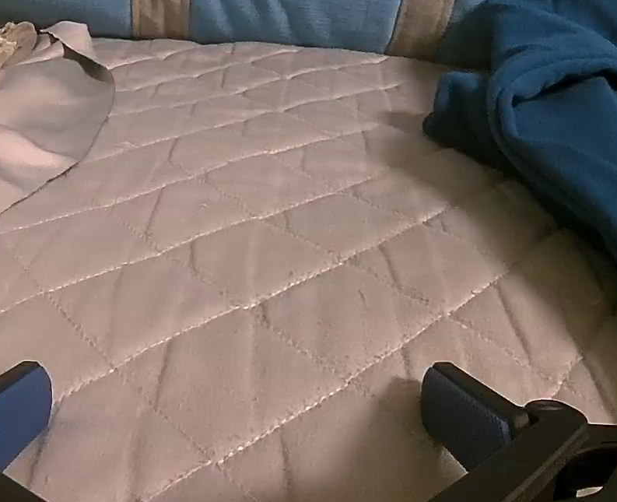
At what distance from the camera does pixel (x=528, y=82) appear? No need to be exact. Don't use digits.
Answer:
Twenty-five centimetres
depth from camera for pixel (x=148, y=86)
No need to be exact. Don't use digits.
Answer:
Thirty-three centimetres
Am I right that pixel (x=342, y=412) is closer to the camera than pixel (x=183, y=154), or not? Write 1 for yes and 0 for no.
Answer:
1
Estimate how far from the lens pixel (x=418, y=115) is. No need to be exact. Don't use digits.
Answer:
Thirty-four centimetres
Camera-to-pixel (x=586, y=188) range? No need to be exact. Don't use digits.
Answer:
Nineteen centimetres
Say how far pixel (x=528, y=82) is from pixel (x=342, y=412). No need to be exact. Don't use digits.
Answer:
Nineteen centimetres
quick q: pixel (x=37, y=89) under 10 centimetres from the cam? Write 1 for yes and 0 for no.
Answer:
0
